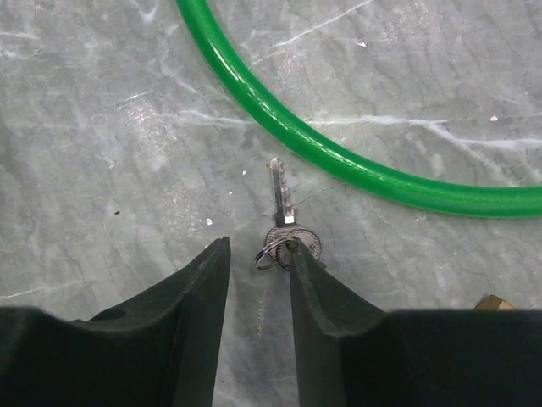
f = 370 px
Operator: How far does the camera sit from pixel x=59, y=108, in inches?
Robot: 6.5 in.
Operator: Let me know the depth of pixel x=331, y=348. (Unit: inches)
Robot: 2.0 in.
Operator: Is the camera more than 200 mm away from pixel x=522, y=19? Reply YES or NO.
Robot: NO.
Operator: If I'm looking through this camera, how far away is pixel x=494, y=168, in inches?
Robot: 5.9 in.
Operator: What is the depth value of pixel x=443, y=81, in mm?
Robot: 150 mm.
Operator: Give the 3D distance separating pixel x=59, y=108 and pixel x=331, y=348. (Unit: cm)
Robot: 16.7 cm.
